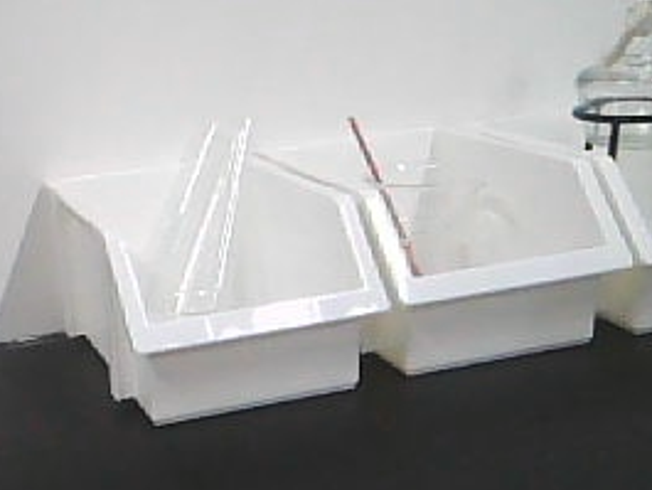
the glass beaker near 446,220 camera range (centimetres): 89.0
